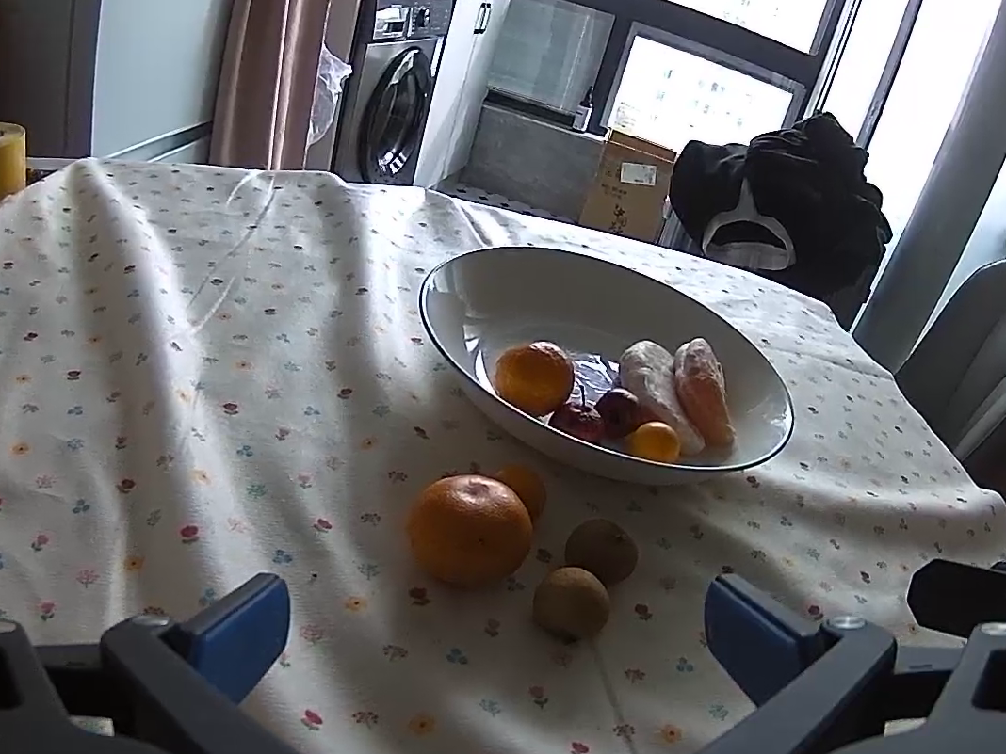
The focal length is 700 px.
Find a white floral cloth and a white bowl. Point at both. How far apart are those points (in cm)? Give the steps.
White floral cloth: at (154, 388), depth: about 28.0 cm
White bowl: at (484, 303), depth: about 39.5 cm
Difference in the image plane: about 15.1 cm
Depth difference = 39.5 - 28.0 = 11.5 cm
Distance = sqrt(difference in the image plane^2 + depth difference^2) = sqrt(15.1^2 + 11.5^2) = 19.0 cm
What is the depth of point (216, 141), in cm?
113.4
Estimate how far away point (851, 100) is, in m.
1.93
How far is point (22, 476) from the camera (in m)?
0.23
